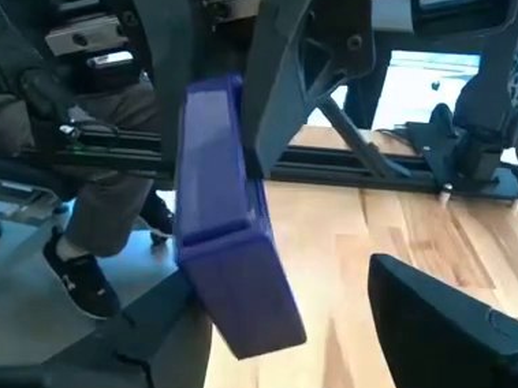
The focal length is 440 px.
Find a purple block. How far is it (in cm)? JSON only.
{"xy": [228, 258], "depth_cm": 7.6}
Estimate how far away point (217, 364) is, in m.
0.39
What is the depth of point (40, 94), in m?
0.56
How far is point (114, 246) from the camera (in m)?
1.18
